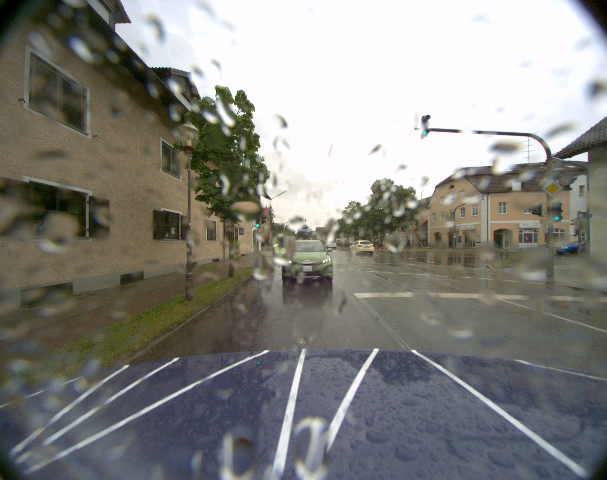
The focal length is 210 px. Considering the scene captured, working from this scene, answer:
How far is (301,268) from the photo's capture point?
22.5 ft

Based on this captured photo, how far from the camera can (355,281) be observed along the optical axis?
8201 mm

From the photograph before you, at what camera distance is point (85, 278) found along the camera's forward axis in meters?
5.87

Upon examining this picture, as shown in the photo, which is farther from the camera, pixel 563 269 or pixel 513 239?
pixel 513 239

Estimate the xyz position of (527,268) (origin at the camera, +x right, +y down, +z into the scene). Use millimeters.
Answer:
(12285, 1444, 11739)

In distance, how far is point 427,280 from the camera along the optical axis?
8.63 metres

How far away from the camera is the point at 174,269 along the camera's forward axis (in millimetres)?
9647

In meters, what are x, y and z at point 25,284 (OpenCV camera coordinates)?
(-6.10, 0.92, 4.66)

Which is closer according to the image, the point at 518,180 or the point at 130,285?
the point at 130,285

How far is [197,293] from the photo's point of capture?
6241 mm

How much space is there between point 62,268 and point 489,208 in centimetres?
4034

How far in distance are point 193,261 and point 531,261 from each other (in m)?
22.6

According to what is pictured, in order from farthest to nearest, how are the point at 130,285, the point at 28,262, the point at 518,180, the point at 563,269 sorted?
the point at 518,180
the point at 563,269
the point at 130,285
the point at 28,262

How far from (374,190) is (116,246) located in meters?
39.4

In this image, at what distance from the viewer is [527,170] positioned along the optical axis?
32427 mm

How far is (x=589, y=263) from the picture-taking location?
11.3m

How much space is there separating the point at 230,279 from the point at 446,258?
40789mm

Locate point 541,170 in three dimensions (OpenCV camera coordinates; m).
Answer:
(35.71, -10.89, 32.11)

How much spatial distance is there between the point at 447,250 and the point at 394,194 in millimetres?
13762

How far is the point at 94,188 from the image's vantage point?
6115mm

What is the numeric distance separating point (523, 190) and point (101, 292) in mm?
43130

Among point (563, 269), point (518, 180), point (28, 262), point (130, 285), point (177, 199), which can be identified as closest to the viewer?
point (28, 262)

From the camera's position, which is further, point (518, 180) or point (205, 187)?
point (518, 180)
